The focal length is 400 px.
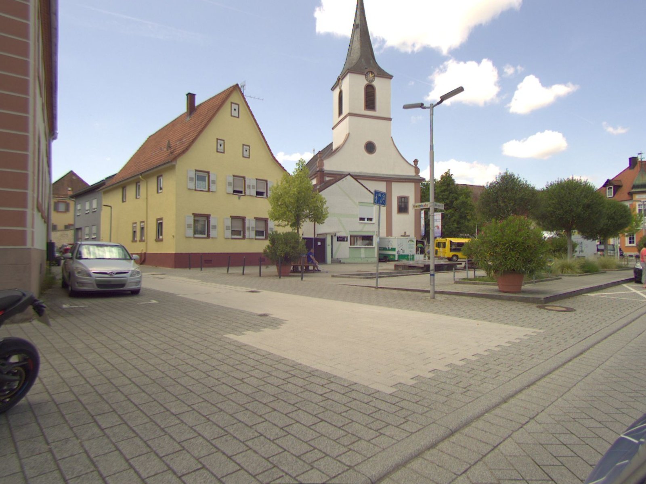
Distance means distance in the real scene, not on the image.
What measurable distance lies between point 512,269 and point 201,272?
15.7m

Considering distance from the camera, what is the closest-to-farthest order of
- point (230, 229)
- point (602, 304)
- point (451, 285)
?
point (602, 304)
point (451, 285)
point (230, 229)

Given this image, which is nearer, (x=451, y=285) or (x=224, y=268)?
(x=451, y=285)

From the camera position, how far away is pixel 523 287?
12.1 metres

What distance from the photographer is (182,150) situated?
83.7 feet

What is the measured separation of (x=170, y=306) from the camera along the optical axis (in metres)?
8.98

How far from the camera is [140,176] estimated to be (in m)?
29.6

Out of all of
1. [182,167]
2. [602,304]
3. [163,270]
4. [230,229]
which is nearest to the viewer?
[602,304]

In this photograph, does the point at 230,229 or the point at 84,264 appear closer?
the point at 84,264

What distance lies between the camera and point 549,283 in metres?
13.3

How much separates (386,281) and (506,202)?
17.2 feet

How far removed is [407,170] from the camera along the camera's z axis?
5967 centimetres

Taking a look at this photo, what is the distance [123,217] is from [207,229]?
10177 mm

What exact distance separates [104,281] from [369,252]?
3055cm

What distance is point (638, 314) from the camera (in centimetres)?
852

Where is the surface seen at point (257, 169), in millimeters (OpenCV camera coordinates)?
(-4888, -5212, 29790)

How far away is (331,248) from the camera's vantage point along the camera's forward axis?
3498cm

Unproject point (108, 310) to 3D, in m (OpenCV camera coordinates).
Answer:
(-4.50, 1.39, 8.30)

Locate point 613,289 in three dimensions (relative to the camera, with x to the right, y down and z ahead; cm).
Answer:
(944, 148, 1333)

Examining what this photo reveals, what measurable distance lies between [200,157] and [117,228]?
12.5m

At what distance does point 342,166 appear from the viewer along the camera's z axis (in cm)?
5645

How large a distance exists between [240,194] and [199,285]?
15031 mm

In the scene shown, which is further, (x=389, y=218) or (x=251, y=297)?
(x=389, y=218)
